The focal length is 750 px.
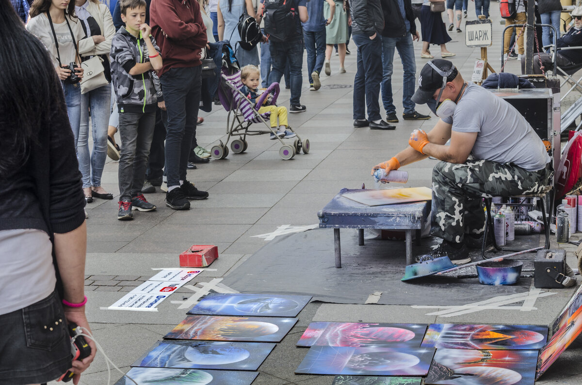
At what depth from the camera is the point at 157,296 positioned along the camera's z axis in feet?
15.5

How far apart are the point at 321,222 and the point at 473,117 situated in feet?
3.98

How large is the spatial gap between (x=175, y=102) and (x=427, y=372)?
12.9 ft

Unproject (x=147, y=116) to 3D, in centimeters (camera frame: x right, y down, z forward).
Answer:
(-130, -69, 678)

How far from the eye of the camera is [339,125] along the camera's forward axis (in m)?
10.5

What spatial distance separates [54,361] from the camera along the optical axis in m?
1.90

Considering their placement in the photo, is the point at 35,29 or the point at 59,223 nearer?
the point at 59,223

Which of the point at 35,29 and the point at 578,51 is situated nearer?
the point at 35,29

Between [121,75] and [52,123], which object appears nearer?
[52,123]

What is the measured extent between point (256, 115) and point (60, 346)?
684 centimetres

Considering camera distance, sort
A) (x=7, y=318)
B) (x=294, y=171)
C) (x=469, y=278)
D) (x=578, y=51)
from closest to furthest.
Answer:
(x=7, y=318)
(x=469, y=278)
(x=294, y=171)
(x=578, y=51)

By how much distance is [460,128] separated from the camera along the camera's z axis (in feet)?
16.1

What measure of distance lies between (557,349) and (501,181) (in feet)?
5.85

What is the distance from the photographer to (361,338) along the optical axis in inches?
152

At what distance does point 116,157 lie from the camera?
333 inches

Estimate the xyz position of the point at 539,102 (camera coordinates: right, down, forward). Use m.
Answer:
(1.95, -0.70, 5.87)

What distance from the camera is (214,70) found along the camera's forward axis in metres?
8.10

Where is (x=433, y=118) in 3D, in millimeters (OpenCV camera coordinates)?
(1982, -1026, 10414)

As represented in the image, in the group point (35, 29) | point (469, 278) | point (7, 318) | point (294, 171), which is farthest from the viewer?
point (294, 171)

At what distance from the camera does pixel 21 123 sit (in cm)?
184

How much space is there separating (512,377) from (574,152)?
2921mm

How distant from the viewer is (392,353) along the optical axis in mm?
3660

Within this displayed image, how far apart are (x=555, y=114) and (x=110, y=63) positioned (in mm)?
3783
